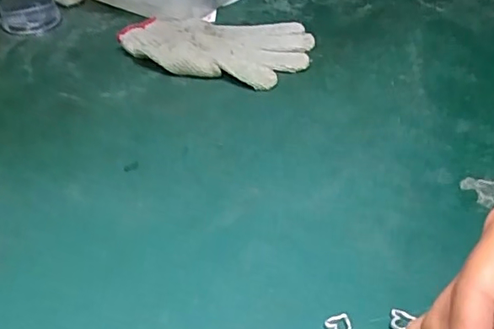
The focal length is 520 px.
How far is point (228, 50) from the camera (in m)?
0.547
